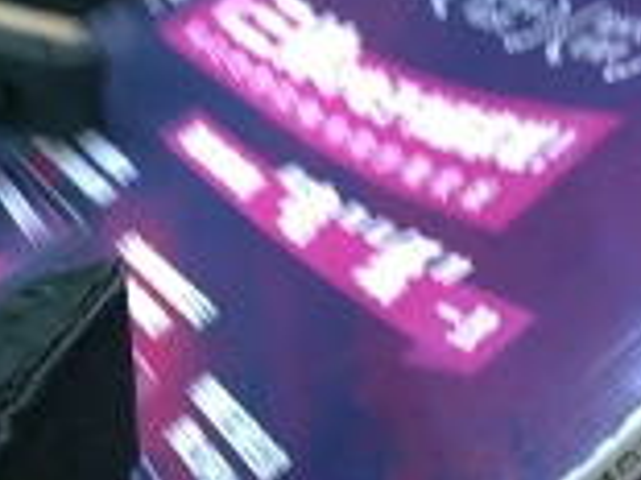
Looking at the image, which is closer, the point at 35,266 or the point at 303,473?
the point at 303,473

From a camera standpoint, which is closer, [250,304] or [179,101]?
[250,304]

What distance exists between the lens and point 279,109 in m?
0.186

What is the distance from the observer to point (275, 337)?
14.9 centimetres

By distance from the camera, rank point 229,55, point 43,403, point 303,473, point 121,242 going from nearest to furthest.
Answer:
point 43,403, point 303,473, point 121,242, point 229,55

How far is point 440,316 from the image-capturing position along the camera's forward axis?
0.442 feet

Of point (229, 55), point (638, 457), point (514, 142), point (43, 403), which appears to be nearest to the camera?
point (43, 403)

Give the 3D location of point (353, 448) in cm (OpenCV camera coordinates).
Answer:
(0.5, 3.0, 12.7)

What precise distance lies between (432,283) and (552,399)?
0.104 ft

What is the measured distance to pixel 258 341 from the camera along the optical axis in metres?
0.150

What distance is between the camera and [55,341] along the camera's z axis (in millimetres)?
81

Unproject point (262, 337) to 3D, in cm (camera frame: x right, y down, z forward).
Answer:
(-0.9, 1.6, 15.0)

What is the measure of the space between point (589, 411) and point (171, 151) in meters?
0.113

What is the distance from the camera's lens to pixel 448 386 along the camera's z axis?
0.412 ft

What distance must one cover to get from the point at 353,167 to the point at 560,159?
4.0 cm

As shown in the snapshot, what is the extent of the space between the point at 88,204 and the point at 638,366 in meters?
0.124

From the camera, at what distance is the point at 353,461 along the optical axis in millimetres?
126

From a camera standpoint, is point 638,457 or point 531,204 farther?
point 531,204

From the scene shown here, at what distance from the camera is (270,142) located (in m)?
0.180

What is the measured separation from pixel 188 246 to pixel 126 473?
0.081 m

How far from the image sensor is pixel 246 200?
173 millimetres

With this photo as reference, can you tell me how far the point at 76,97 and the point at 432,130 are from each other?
7.8 cm

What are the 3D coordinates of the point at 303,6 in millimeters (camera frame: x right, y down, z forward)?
(-3, -53, 204)
